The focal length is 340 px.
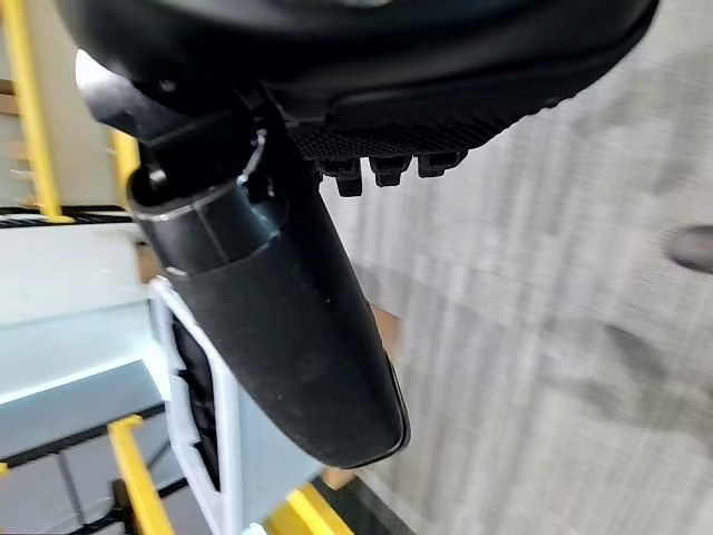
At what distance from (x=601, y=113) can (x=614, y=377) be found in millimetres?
430

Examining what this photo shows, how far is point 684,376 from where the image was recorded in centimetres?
49.6

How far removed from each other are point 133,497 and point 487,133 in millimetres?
1503

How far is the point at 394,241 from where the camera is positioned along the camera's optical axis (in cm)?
90.0

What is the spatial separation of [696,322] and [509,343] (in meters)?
0.284

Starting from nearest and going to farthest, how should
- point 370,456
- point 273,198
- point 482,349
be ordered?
point 273,198
point 370,456
point 482,349

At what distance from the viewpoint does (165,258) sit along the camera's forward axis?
7.0cm

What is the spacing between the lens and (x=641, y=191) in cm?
51.0

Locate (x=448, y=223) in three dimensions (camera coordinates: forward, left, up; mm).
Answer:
(772, -212, 121)

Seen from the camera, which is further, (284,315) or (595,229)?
(595,229)

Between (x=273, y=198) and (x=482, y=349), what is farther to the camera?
(x=482, y=349)

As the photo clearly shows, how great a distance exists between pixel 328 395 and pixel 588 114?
0.668 metres

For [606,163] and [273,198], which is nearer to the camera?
[273,198]

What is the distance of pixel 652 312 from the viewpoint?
51.9 cm

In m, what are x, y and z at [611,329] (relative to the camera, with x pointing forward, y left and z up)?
(0.561, -0.424, -0.088)

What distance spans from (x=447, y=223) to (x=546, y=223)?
0.690 ft

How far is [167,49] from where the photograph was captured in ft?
0.155

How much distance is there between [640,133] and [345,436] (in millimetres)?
643

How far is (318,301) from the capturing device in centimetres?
7.9

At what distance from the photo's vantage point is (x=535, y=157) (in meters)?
0.618

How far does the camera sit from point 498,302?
703 mm

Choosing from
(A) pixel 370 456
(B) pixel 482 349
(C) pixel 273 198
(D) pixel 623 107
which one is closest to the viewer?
(C) pixel 273 198

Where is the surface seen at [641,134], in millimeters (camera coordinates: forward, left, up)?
(503, -426, 211)
